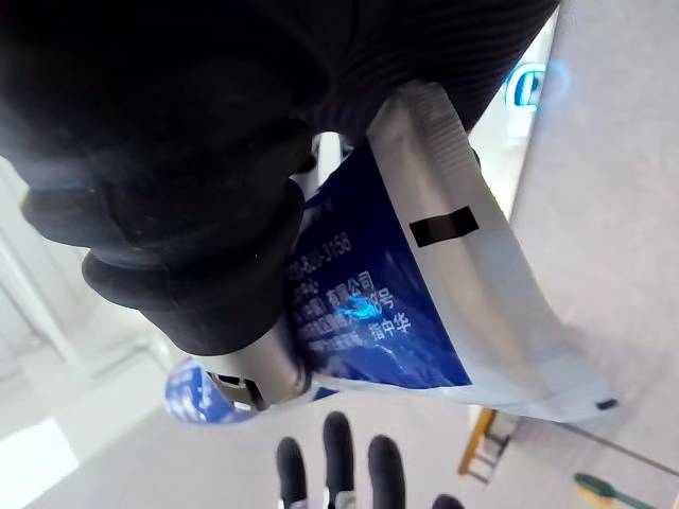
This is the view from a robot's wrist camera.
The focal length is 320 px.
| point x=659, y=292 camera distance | 38 cm |
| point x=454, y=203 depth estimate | 8 cm |
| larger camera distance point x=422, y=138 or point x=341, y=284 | point x=341, y=284 |
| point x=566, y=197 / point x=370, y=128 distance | 42 cm |
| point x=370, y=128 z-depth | 8 cm |
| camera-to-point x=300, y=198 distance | 9 cm |
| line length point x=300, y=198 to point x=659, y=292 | 49 cm |
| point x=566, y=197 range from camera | 39 cm |
